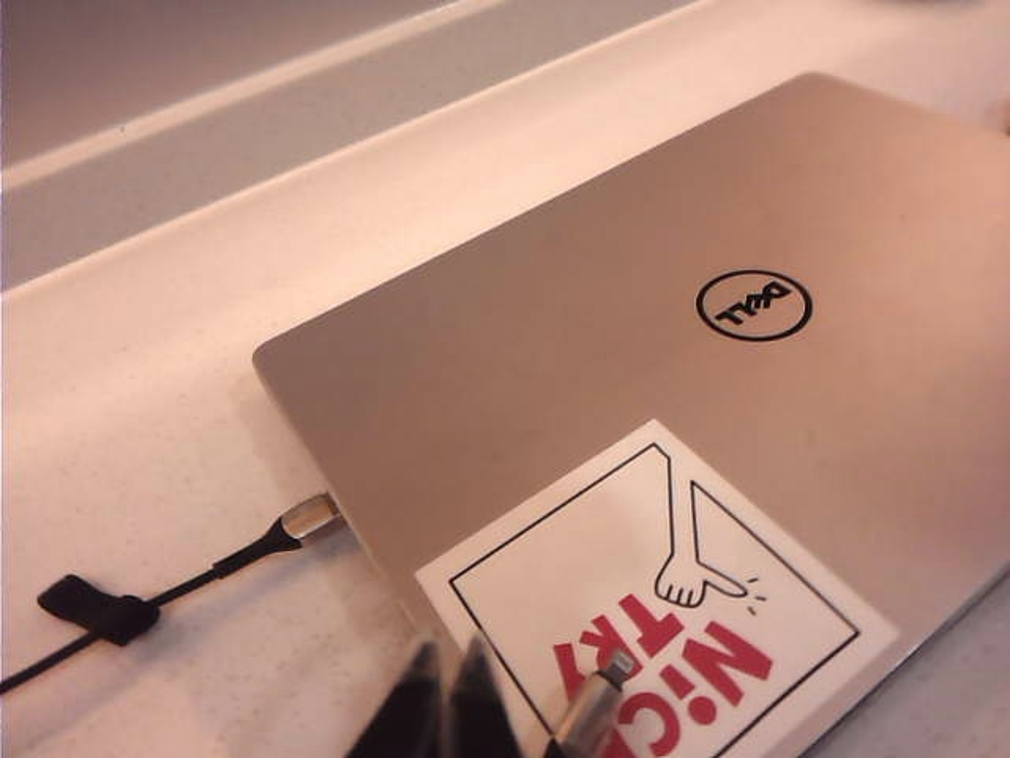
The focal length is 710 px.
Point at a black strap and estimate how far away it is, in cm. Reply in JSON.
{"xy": [92, 608], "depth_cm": 23.3}
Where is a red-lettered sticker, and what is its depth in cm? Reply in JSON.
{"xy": [663, 632], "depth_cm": 18.4}
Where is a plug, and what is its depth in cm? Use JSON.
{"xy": [310, 517], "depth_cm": 23.5}
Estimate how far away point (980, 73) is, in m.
0.400
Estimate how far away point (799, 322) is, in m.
0.254
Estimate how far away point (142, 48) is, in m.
0.363
